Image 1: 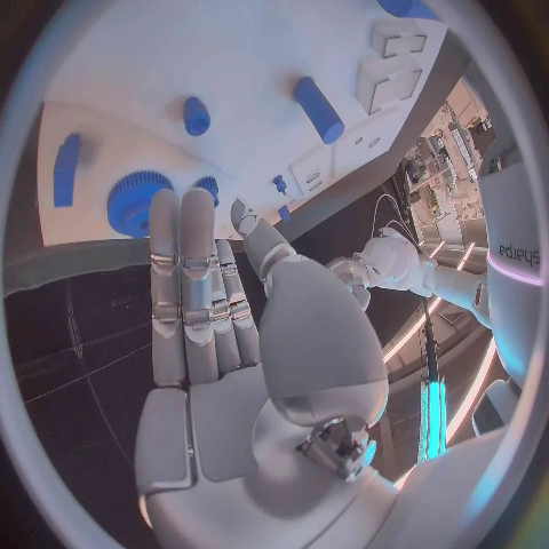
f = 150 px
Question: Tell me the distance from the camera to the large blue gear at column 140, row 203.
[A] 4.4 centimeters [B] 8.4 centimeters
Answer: [B] 8.4 centimeters

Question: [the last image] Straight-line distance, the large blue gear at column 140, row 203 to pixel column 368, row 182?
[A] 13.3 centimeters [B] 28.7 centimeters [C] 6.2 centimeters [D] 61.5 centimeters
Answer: [D] 61.5 centimeters

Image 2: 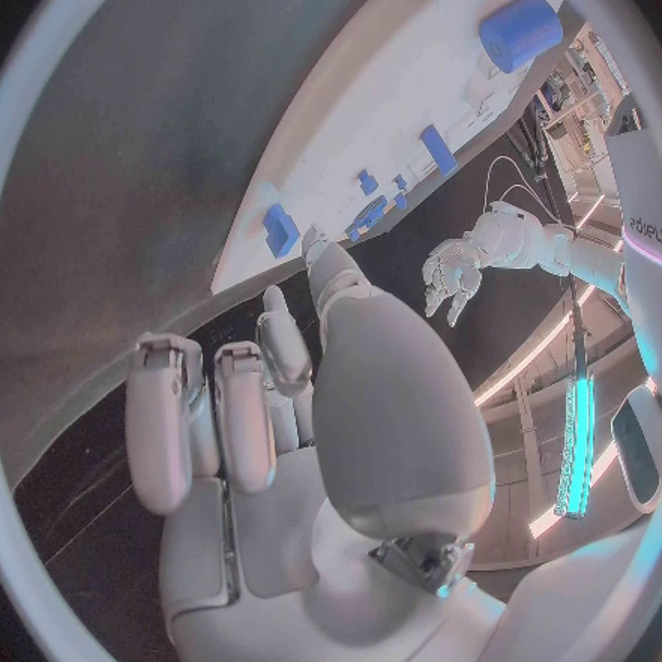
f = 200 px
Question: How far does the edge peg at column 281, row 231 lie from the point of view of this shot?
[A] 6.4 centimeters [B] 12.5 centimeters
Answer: [B] 12.5 centimeters

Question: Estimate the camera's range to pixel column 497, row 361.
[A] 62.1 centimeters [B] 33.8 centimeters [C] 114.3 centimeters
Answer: [C] 114.3 centimeters

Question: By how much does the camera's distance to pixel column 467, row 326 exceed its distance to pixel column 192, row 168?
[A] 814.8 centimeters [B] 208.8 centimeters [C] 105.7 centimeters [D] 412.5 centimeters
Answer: [C] 105.7 centimeters

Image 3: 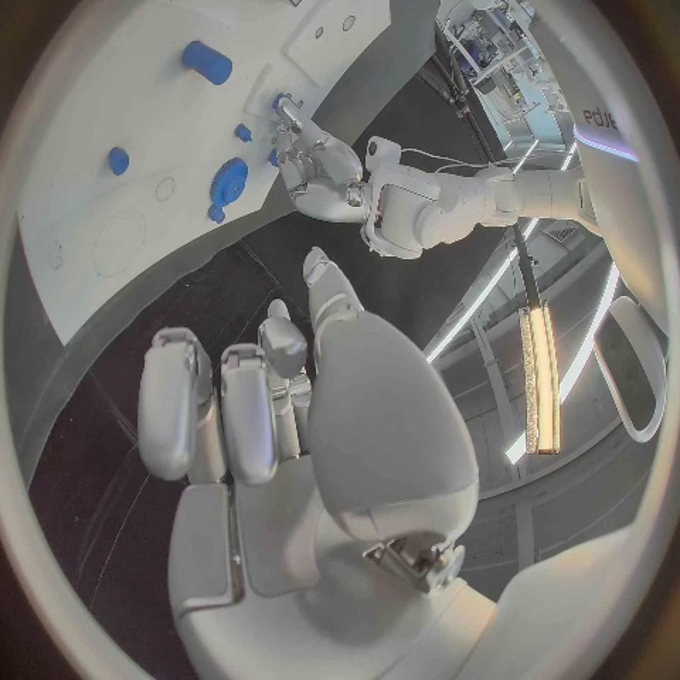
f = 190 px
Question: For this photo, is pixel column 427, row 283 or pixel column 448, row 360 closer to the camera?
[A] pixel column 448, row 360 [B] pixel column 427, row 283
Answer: [B] pixel column 427, row 283

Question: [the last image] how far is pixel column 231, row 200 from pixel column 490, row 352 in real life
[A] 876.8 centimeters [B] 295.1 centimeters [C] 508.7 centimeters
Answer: [B] 295.1 centimeters

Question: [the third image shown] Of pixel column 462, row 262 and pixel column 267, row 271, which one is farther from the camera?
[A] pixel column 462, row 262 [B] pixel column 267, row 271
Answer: [A] pixel column 462, row 262

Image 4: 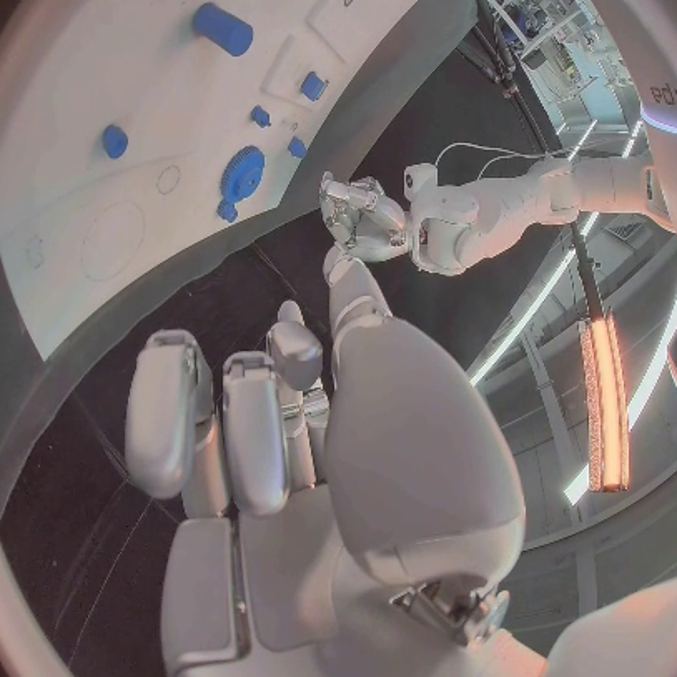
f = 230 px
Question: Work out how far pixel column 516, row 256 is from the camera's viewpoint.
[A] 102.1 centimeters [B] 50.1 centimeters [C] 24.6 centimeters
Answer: [A] 102.1 centimeters

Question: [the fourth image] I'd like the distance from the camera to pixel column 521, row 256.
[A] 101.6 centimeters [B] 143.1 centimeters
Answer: [A] 101.6 centimeters

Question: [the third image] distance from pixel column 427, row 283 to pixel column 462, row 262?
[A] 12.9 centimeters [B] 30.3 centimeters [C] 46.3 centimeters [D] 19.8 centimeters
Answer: [B] 30.3 centimeters

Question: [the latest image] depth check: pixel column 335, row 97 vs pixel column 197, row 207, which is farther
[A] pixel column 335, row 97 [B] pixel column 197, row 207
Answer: [A] pixel column 335, row 97

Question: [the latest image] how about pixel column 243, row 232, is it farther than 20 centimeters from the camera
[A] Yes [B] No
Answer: [A] Yes

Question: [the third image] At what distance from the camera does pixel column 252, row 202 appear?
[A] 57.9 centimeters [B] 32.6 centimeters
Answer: [B] 32.6 centimeters

